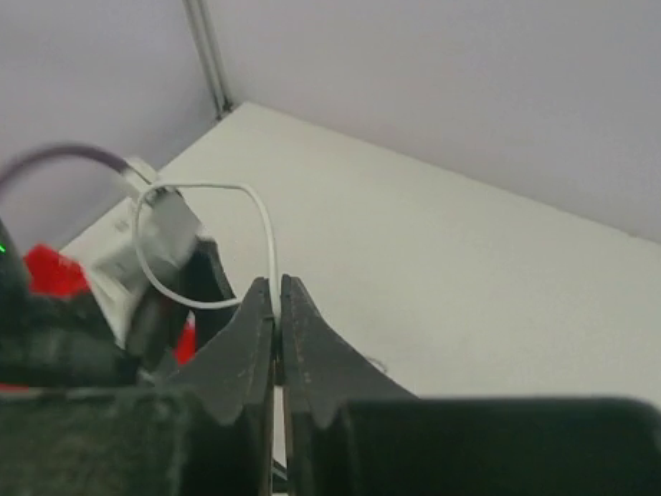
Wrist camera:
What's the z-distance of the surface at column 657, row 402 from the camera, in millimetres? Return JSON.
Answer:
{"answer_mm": 622}
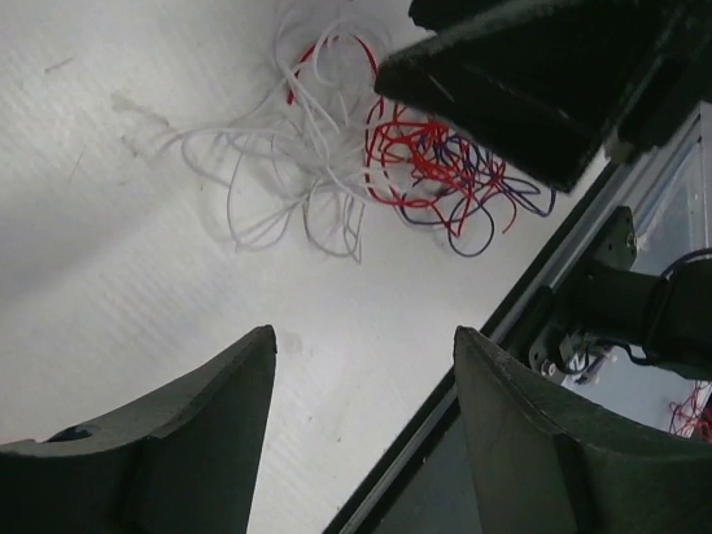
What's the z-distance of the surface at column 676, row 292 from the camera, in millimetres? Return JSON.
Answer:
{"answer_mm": 377}
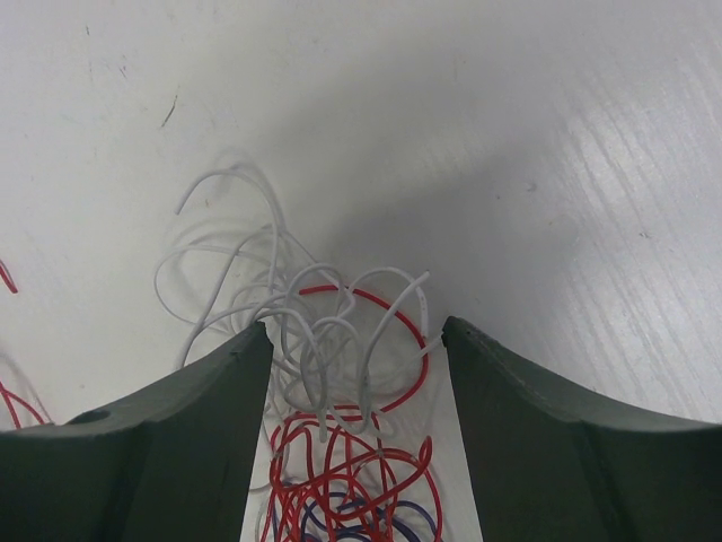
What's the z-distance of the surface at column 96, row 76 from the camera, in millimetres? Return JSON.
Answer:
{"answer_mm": 170}
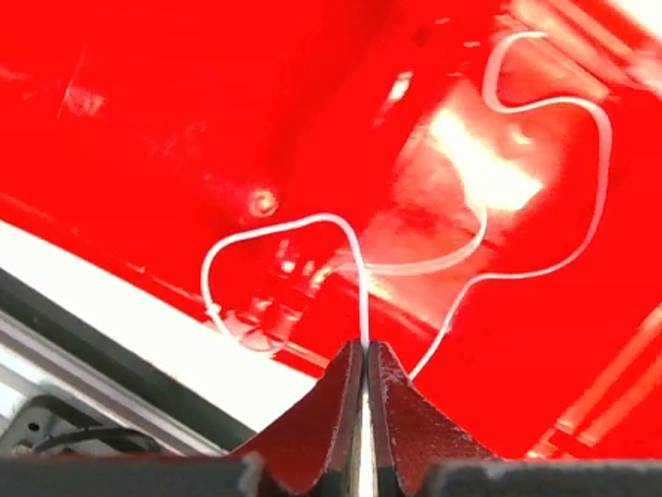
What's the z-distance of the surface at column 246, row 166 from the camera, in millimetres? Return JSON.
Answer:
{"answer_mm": 257}
